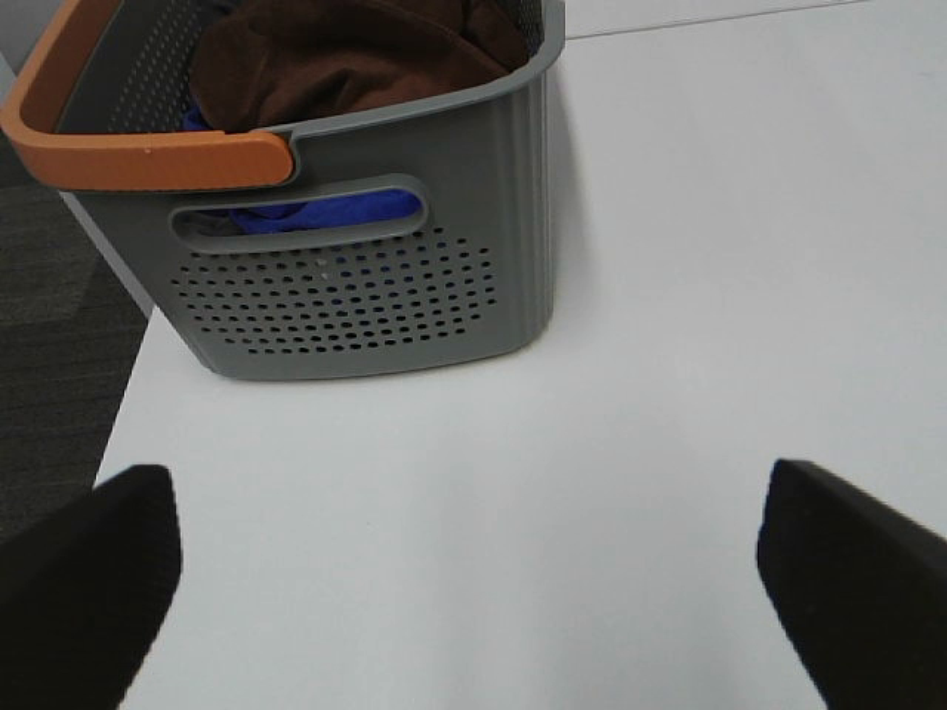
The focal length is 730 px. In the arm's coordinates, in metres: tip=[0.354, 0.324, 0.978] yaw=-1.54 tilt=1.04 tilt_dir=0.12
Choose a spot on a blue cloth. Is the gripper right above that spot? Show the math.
Blue cloth: at (318, 216)
Where the gripper would land: below the image
Gap right in the image ≈ -0.089 m
Gap up in the image ≈ 0.211 m
Image right, in the arm's axes = (cos(yaw), sin(yaw)) = (cos(-1.54), sin(-1.54)) = (0.031, -1.000)
Image up, in the arm's axes = (-sin(yaw), cos(yaw)) = (1.000, 0.031)
Move = gap right × image right + gap up × image up = -0.089 × (0.031, -1.000) + 0.211 × (1.000, 0.031) = (0.208, 0.096) m
New position = tip + move = (0.354, 0.324) + (0.208, 0.096) = (0.562, 0.420) m
Distance to move = √(0.208² + 0.096²) = 0.229 m
Lined up (within 0.02 m)? 0.229 ≥ 0.02, so no
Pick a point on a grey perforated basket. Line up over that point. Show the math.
Grey perforated basket: at (372, 296)
Where the gripper would land: below the image
Gap right in the image ≈ -0.077 m
Gap up in the image ≈ 0.208 m
Image right, in the arm's axes = (cos(yaw), sin(yaw)) = (cos(-1.54), sin(-1.54)) = (0.031, -1.000)
Image up, in the arm's axes = (-sin(yaw), cos(yaw)) = (1.000, 0.031)
Move = gap right × image right + gap up × image up = -0.077 × (0.031, -1.000) + 0.208 × (1.000, 0.031) = (0.206, 0.083) m
New position = tip + move = (0.354, 0.324) + (0.206, 0.083) = (0.560, 0.407) m
Distance to move = √(0.206² + 0.083²) = 0.222 m
Lined up before moving (within 0.02 m)? 0.222 ≥ 0.02, so no
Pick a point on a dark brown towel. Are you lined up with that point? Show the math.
Dark brown towel: at (348, 52)
Where the gripper would land: below the image
Gap right in the image ≈ -0.099 m
Gap up in the image ≈ 0.395 m
Image right, in the arm's axes = (cos(yaw), sin(yaw)) = (cos(-1.54), sin(-1.54)) = (0.031, -1.000)
Image up, in the arm's axes = (-sin(yaw), cos(yaw)) = (1.000, 0.031)
Move = gap right × image right + gap up × image up = -0.099 × (0.031, -1.000) + 0.395 × (1.000, 0.031) = (0.392, 0.111) m
New position = tip + move = (0.354, 0.324) + (0.392, 0.111) = (0.746, 0.435) m
Distance to move = √(0.392² + 0.111²) = 0.407 m
Lined up (within 0.02 m)? 0.407 ≥ 0.02, so no
